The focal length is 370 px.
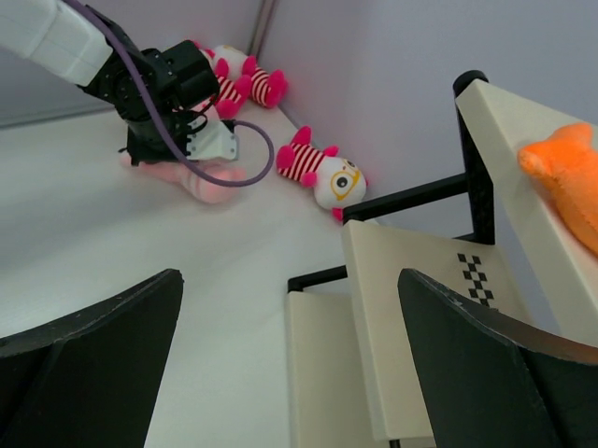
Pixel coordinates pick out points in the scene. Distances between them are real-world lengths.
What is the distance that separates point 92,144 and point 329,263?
47.1 centimetres

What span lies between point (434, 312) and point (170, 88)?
41.2 centimetres

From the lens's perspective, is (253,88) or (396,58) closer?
(396,58)

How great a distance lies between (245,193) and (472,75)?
1.575 feet

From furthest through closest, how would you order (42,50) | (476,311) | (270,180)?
(270,180) > (42,50) > (476,311)

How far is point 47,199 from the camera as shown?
1.815 feet

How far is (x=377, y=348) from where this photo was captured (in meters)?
0.349

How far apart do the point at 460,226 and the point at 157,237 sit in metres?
0.536

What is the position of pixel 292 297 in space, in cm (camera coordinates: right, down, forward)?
(-0.9, 11.1, 58.3)

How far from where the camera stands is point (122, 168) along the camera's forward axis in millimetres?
631

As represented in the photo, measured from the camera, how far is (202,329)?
1.735 ft

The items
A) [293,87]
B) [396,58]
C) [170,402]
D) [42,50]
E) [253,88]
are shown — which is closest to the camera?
[42,50]

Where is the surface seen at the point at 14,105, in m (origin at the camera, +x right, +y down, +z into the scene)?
(-0.504, -0.215, 0.641)

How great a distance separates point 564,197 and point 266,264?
483mm

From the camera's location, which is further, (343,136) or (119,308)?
(343,136)

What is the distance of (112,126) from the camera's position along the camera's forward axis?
26.55 inches

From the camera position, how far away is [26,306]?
0.465 metres

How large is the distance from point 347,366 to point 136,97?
45.7 cm

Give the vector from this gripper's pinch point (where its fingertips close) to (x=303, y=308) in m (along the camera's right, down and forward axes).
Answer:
(0.011, 0.108, 0.429)

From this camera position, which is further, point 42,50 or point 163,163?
point 163,163

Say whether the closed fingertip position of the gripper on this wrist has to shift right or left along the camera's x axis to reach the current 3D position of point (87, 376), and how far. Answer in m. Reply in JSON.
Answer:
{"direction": "left", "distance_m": 0.044}

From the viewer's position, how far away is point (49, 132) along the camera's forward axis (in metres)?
0.620

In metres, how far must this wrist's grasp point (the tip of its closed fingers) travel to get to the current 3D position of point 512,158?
0.171

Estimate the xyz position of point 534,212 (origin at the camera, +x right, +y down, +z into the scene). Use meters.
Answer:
(0.136, -0.009, 0.208)

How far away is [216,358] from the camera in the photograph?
1.682 ft

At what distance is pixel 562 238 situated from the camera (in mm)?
194

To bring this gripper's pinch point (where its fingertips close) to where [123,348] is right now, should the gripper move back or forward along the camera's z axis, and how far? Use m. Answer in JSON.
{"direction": "back", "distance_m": 0.050}
